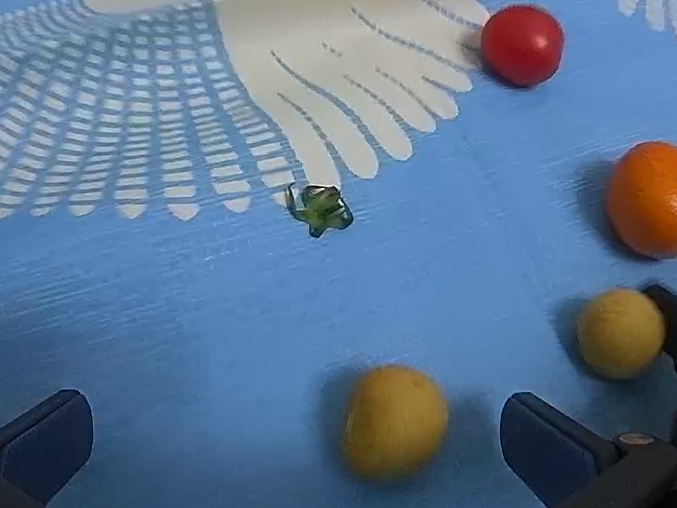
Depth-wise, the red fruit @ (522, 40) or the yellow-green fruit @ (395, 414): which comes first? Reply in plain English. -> Comparing the red fruit @ (522, 40) with the yellow-green fruit @ (395, 414), the nearer to the camera is the yellow-green fruit.
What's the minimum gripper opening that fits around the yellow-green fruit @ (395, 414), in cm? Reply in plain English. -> A grasp on the yellow-green fruit @ (395, 414) requires a jaw opening of about 2.4 centimeters.
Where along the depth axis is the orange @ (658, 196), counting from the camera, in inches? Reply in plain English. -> Measured from the camera, the orange @ (658, 196) is 6.8 inches away.
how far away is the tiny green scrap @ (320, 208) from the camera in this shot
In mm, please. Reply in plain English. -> The tiny green scrap @ (320, 208) is at a depth of 189 millimeters.
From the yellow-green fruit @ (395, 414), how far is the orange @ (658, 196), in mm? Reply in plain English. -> In the real scene, the yellow-green fruit @ (395, 414) and the orange @ (658, 196) are separated by 108 millimeters, point to point.
